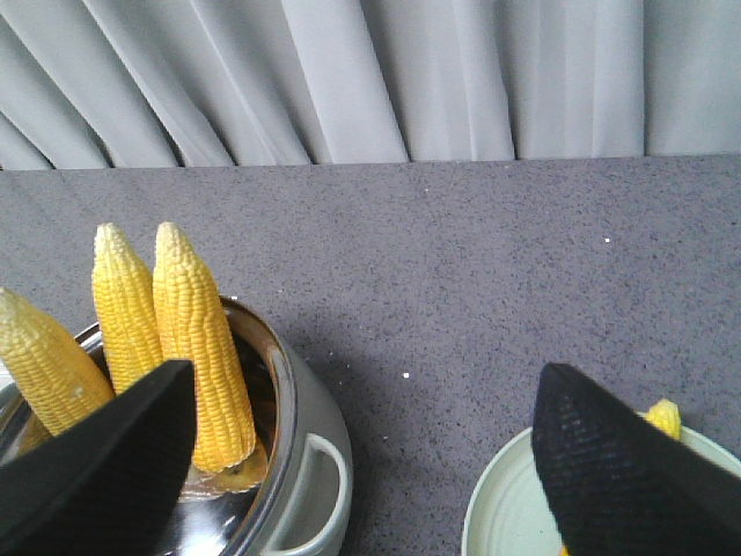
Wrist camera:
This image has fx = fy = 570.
**which way in the cam pic up or down so the jaws face the white plate**
Down.

**which way in the cam pic up or down so the jaws face the pot at pixel (294,514)**
Down.

**The pot at pixel (294,514) is on the left or the right of the end effector?**
Left.

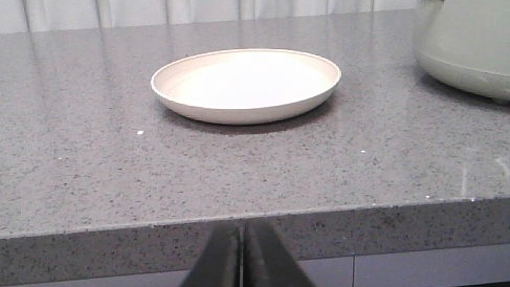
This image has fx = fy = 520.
**The pot is on the left or the right of the end effector?**
Right.

